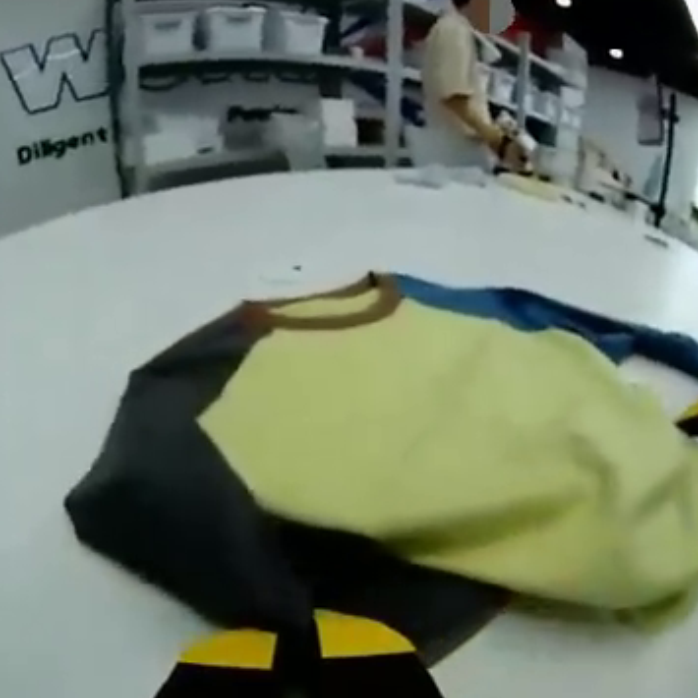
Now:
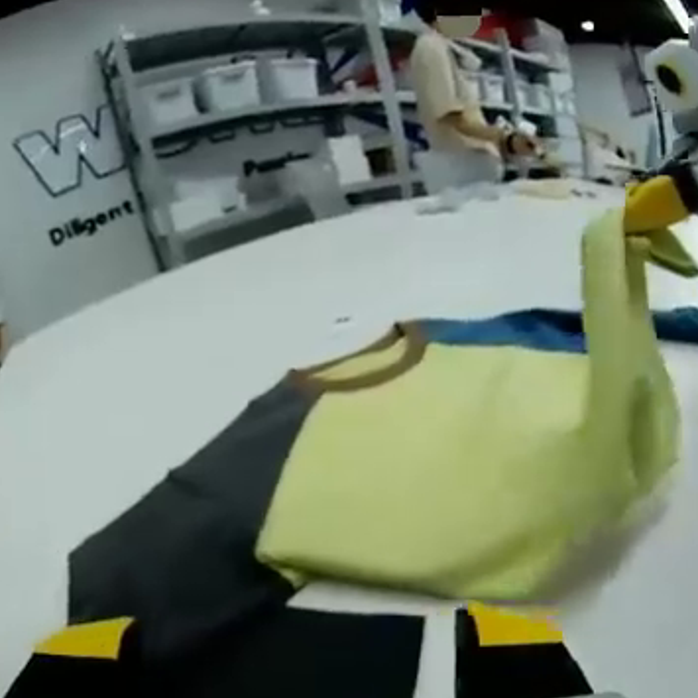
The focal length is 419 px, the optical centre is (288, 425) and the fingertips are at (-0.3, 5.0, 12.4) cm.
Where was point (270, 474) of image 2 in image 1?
[205, 402]
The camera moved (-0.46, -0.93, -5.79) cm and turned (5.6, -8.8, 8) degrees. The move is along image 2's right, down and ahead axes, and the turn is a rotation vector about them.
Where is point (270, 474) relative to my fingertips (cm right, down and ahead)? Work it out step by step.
In image 1: (205, 402)
Lens distortion: too large to triangulate
Estimated depth ≈ 28.1 cm
Right of the camera = (x - centre x) × depth / focal length = (270 - 288) × 28.1 / 419 = -1.2 cm
Down from the camera = (y - centre y) × depth / focal length = (474 - 425) × 28.1 / 419 = 3.3 cm
Offset = (right, down, depth) - fingertips = (-1.2, 3.3, 28.1) - (-0.3, 5.0, 12.4) = (-0.9, -1.7, 15.7) cm
Between the fingers? no
